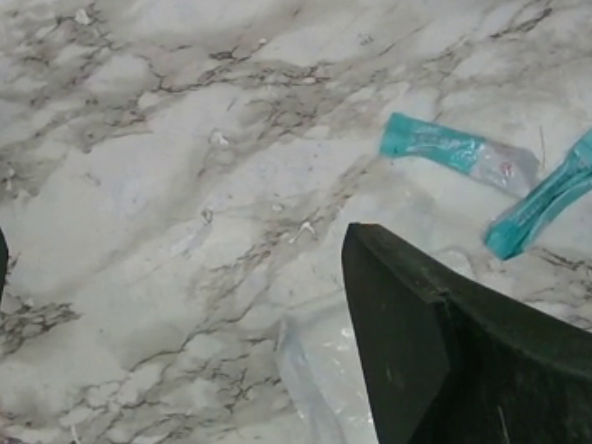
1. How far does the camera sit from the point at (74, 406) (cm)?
Around 39.8 cm
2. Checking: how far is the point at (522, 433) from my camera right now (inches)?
Around 3.0 in
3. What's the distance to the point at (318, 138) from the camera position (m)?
Around 0.362 m
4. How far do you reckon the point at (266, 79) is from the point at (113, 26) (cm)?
Around 10.6 cm
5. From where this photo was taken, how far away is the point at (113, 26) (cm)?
Around 38.9 cm
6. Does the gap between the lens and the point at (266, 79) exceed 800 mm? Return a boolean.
False
